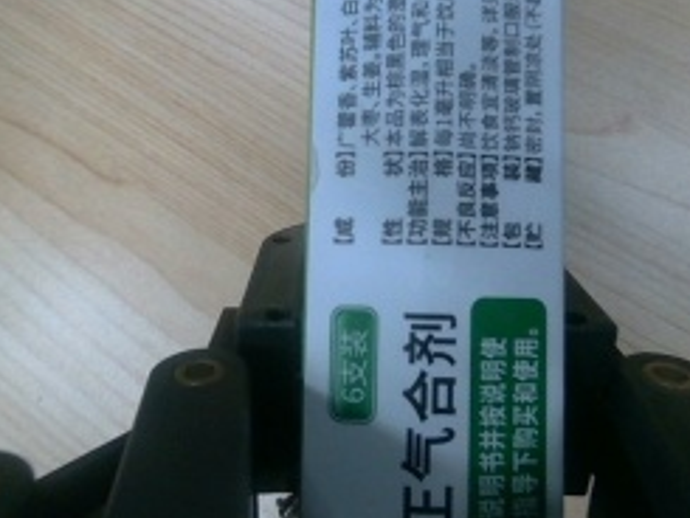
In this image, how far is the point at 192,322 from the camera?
18.3 centimetres

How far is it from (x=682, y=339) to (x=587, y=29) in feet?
0.309

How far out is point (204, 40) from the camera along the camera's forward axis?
0.188 metres

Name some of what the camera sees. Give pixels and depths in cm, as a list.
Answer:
- green-and-white box (437, 190): 7.2 cm

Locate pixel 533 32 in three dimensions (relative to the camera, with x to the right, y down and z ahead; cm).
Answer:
(2.3, -2.7, 7.3)

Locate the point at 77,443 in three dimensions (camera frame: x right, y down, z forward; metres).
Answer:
(-0.080, 0.055, 0.183)

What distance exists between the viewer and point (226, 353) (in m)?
0.077

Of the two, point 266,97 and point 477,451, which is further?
point 266,97

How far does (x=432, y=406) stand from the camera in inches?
2.79

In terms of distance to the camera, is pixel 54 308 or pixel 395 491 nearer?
pixel 395 491

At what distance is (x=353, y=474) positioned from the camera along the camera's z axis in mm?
71

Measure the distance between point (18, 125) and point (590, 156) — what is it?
0.575 feet

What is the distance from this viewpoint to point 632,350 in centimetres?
17.4

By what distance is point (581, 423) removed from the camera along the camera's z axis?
78mm

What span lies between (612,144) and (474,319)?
0.428 ft

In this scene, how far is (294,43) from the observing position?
0.186m
